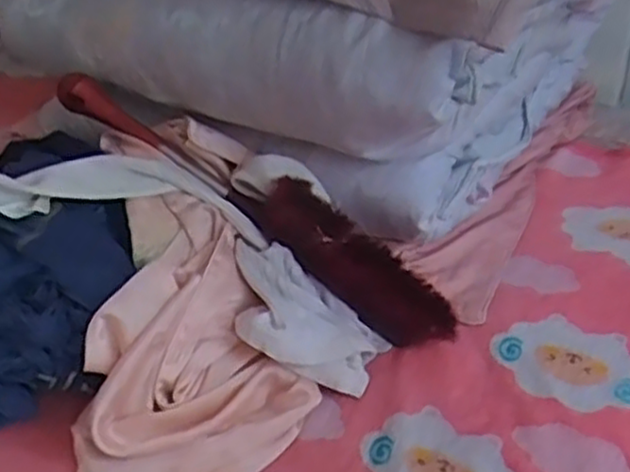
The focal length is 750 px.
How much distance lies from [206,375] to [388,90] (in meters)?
0.308

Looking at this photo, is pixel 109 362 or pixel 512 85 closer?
pixel 109 362

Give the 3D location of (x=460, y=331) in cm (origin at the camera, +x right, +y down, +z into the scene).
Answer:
(14.8, 9.7, 76.0)

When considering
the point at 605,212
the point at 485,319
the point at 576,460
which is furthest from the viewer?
the point at 605,212

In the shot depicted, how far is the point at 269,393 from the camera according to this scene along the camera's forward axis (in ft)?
2.338

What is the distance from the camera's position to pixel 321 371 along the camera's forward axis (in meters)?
0.712

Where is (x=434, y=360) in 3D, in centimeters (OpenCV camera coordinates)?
(11.7, 12.2, 73.7)

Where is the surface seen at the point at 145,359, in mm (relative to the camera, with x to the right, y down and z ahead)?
(-151, 111, 687)

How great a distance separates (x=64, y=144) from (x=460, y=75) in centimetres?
44.2

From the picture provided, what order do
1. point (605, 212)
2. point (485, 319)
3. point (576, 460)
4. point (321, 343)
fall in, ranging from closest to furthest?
point (576, 460) → point (321, 343) → point (485, 319) → point (605, 212)

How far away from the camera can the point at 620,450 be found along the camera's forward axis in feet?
2.088

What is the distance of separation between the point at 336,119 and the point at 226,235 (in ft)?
0.525

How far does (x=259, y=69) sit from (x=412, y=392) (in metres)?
0.341

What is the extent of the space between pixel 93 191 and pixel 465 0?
40.1 cm

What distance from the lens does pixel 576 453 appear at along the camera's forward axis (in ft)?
2.099

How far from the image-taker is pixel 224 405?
695 millimetres

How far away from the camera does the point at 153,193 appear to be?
0.767 metres

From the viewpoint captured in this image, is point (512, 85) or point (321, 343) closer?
point (321, 343)

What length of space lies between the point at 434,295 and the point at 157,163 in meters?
0.310

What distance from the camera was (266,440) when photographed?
2.260 feet

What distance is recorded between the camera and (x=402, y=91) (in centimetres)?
64.8

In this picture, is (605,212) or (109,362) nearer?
(109,362)

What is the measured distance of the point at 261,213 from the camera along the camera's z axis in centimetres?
79.1
